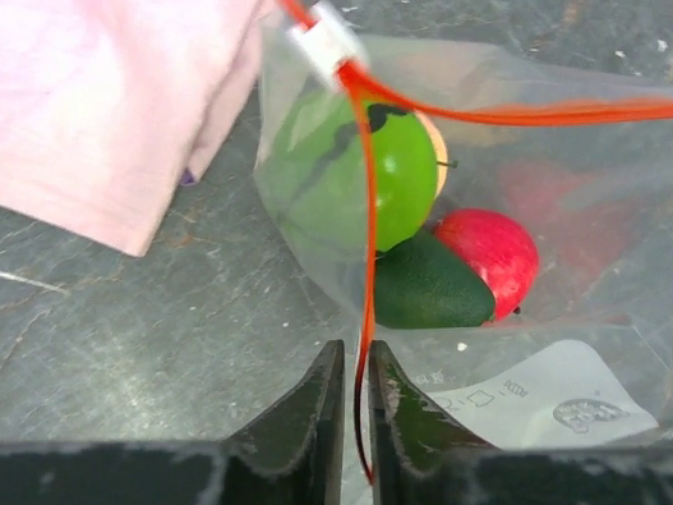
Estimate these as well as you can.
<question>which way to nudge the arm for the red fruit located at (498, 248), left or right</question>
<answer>The answer is right.</answer>
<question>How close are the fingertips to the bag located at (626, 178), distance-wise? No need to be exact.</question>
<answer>375 millimetres.</answer>
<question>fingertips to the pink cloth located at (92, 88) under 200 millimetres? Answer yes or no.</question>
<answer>no</answer>
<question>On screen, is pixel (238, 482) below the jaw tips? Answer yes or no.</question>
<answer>Yes.</answer>
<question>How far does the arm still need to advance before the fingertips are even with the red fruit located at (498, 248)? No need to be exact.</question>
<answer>129 millimetres along the approach axis.</answer>
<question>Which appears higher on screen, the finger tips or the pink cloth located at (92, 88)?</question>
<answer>In the photo, the pink cloth located at (92, 88) appears higher than the finger tips.</answer>
